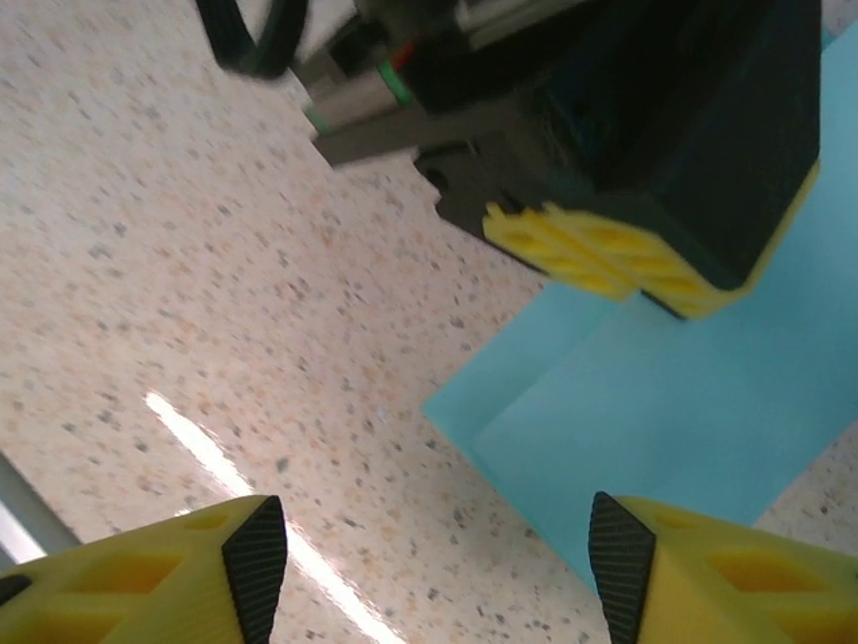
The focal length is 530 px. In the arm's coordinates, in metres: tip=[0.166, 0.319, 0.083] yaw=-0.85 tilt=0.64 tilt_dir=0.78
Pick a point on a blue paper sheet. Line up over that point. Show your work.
Blue paper sheet: pixel (701, 416)
Where the gripper would land: (448, 478)
Offset right in the image: about 0.080 m
Offset up in the image: about 0.019 m
Image right, in the arm's axes = (cos(yaw), sin(yaw)) = (cos(-0.85), sin(-0.85)) = (0.660, -0.751)
Image up, in the arm's axes = (-sin(yaw), cos(yaw)) = (0.751, 0.660)
Move = offset right * image right + offset up * image up = 0.080 * (0.660, -0.751) + 0.019 * (0.751, 0.660) = (0.067, -0.048) m
Goal = tip + move = (0.166, 0.319) + (0.067, -0.048) = (0.233, 0.271) m
Length of the move = sqrt(0.067^2 + (-0.048)^2) = 0.082 m
Already lined up (within 0.02 m)? 0.082 >= 0.02, so no
